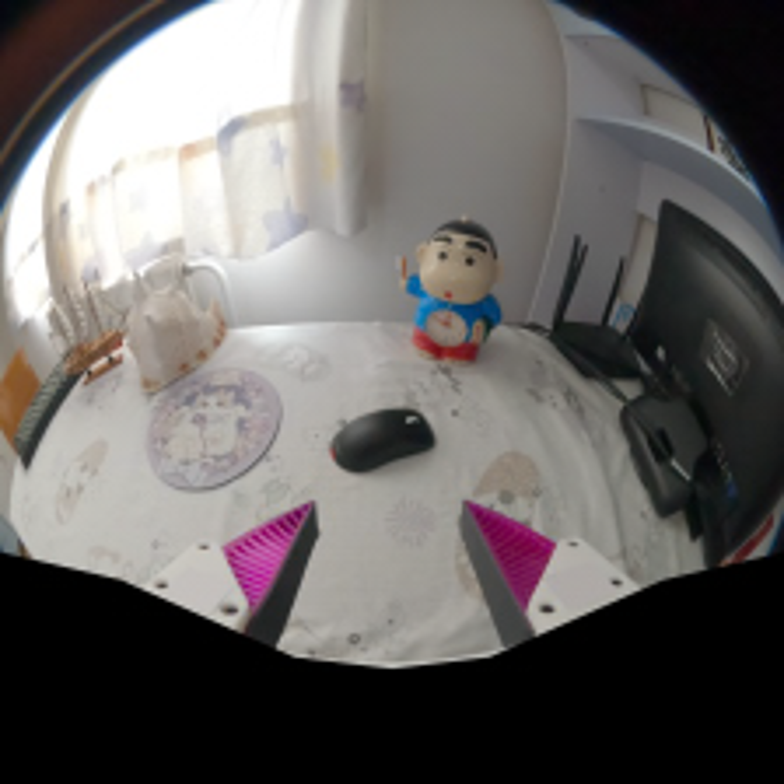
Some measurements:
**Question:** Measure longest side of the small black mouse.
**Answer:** 0.119 metres

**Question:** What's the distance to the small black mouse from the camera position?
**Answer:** 0.353 metres

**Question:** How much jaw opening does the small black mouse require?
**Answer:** 0.059 metres

